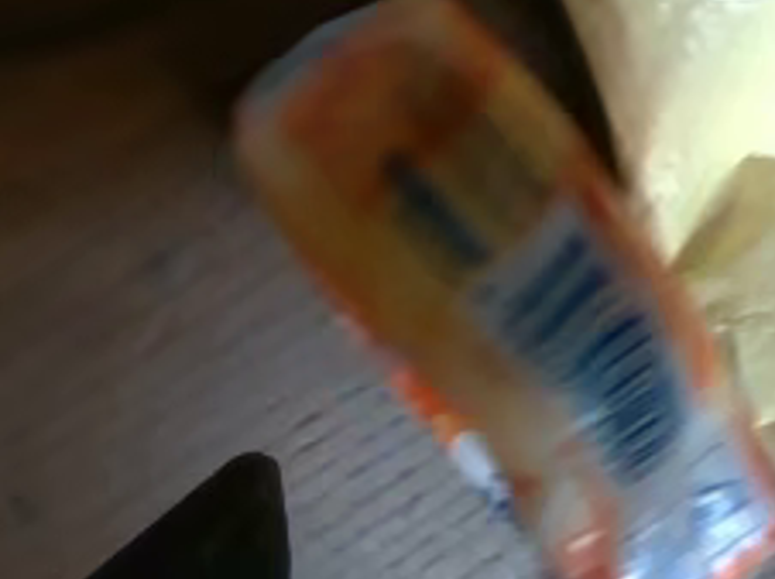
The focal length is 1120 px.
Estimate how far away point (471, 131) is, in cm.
11.0
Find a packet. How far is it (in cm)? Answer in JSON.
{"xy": [430, 183], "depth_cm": 10.9}
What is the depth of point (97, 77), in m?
0.15
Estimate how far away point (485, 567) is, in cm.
16.9
